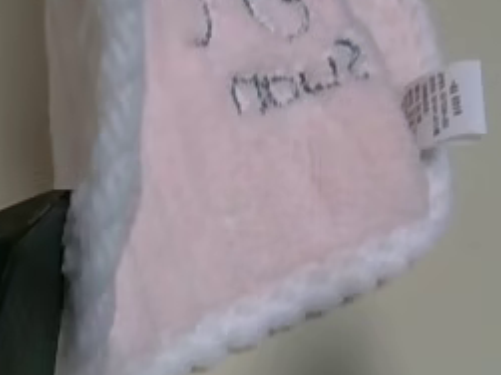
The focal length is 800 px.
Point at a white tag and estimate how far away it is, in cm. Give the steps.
Position in the image: (446, 96)
Endpoints: (406, 116), (481, 96)
Size in the image = √((481 − 406)² + (116 − 96)²) = 78 px
True size ≈ 2.2 cm
Distance from the camera = focal length × true size ÷ size in the image = 800 × 2.2 ÷ 78 = 22.6 cm
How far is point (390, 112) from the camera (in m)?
0.217
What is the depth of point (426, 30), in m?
0.258
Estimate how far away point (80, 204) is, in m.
0.123
